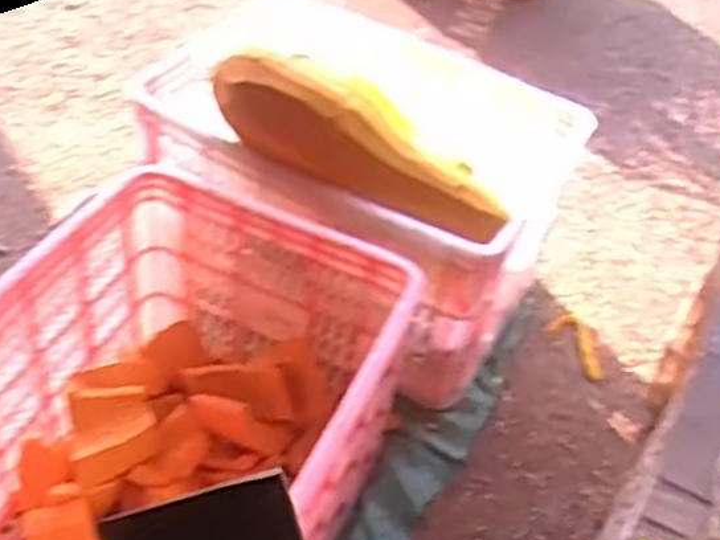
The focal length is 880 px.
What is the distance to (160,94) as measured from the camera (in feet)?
3.657

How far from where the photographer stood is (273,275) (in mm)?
1001

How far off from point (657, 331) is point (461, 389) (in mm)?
342

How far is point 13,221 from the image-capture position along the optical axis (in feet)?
4.279

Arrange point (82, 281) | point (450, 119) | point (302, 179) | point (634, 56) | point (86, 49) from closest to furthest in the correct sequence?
point (82, 281)
point (302, 179)
point (450, 119)
point (86, 49)
point (634, 56)

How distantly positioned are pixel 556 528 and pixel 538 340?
298mm

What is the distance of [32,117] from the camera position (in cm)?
153.0

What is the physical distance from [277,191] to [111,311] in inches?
9.42

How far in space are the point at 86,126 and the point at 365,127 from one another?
711mm

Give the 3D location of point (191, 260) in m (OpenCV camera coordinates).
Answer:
(-0.199, -0.012, 1.045)

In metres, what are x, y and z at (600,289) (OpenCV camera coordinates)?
(0.362, 0.029, 1.330)

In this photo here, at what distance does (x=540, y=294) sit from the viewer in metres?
1.298

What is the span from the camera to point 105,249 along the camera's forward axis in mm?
961

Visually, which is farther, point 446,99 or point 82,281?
point 446,99

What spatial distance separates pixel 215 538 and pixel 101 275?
0.737m

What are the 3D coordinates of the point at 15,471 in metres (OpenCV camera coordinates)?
(-0.361, 0.211, 0.928)

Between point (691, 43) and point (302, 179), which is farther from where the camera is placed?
point (691, 43)

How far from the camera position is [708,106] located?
1.852 m

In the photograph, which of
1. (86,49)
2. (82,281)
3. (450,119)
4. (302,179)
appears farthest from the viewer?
(86,49)

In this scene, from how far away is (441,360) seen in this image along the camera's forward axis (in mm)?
1081

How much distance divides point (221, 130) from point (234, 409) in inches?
13.57

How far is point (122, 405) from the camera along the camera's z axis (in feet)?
3.114

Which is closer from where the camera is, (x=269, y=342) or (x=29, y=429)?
(x=29, y=429)
